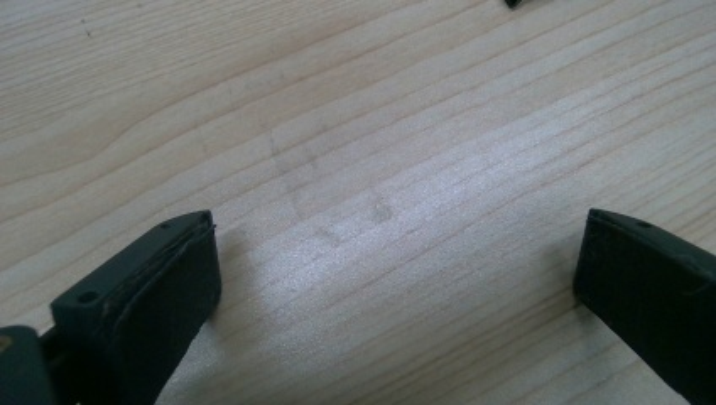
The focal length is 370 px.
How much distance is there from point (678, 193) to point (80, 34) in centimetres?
19.6

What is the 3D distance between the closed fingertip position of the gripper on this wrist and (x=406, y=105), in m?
0.04

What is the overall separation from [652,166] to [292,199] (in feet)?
0.35

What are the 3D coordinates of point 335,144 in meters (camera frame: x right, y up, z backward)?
(-0.007, 0.018, -0.111)

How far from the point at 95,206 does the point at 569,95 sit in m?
0.15

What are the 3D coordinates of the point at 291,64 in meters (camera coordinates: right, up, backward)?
(-0.022, 0.045, -0.119)

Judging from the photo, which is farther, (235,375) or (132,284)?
(235,375)

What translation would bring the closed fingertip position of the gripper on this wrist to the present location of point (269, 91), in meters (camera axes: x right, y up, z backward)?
(-0.038, 0.043, -0.003)

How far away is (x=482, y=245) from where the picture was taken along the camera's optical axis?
0.10 meters

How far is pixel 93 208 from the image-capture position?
10.7 cm

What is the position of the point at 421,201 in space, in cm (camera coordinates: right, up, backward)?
(1.8, 0.0, -10.6)

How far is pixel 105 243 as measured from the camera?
10.4 cm

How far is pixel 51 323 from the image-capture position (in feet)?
0.32

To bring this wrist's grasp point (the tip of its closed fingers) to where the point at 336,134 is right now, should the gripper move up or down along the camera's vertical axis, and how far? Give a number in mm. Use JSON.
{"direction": "up", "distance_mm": 28}

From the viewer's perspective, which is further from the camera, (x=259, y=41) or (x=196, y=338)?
(x=259, y=41)

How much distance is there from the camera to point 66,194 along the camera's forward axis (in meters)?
0.11

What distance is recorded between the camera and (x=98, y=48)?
0.12 meters

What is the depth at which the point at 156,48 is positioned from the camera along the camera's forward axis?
0.400ft

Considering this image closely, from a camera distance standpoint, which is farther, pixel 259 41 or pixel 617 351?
pixel 259 41

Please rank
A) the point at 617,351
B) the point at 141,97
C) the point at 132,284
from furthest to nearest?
1. the point at 141,97
2. the point at 617,351
3. the point at 132,284

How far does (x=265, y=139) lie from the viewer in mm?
112

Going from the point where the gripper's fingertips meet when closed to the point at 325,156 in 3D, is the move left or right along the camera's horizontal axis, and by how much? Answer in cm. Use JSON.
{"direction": "left", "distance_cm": 2.0}

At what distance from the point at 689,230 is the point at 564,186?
3.5 centimetres

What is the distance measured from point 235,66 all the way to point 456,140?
7.5 cm

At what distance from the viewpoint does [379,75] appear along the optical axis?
0.12m

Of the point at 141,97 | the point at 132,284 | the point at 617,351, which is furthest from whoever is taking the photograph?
the point at 141,97

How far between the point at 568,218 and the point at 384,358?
0.07 m
